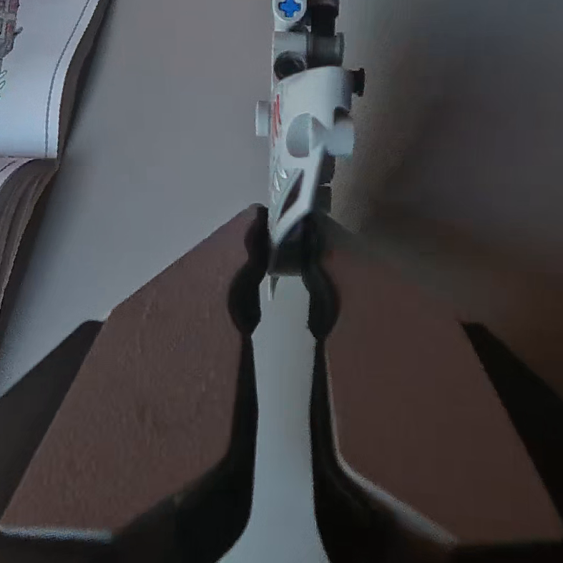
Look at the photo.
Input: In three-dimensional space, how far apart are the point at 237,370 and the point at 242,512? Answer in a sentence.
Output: The direct distance between the point at 237,370 and the point at 242,512 works out to 2.0cm.
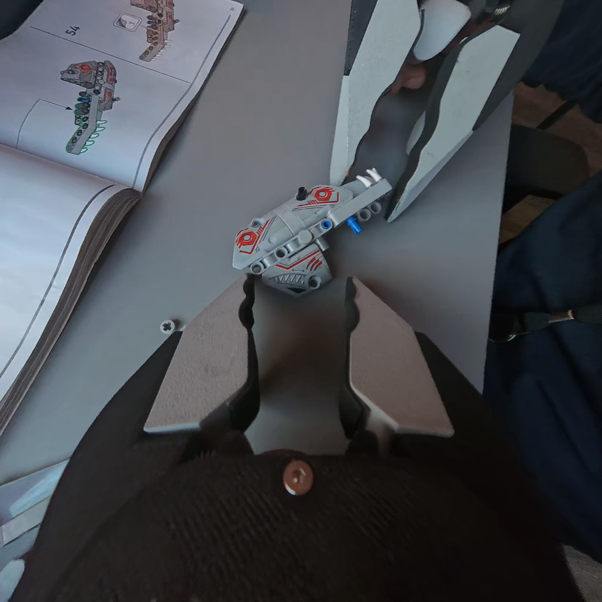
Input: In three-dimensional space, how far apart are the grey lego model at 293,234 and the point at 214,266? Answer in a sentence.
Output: The direct distance between the grey lego model at 293,234 and the point at 214,266 works out to 5.2cm.
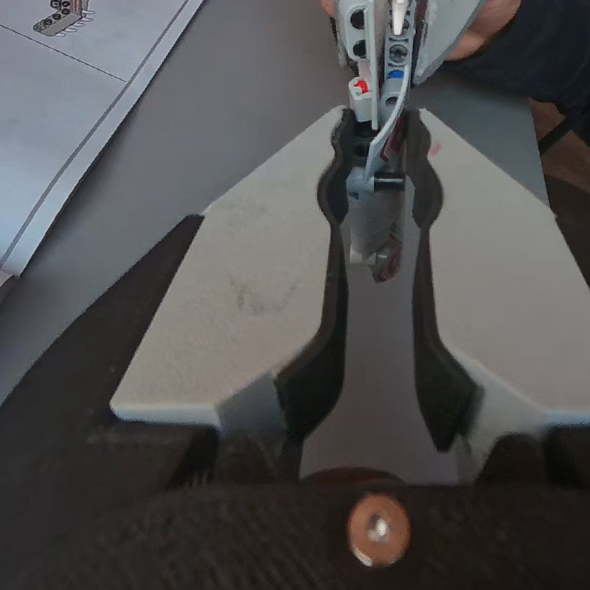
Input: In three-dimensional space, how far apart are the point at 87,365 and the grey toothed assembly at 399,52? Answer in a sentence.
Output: The direct distance between the point at 87,365 and the grey toothed assembly at 399,52 works out to 9.4cm.
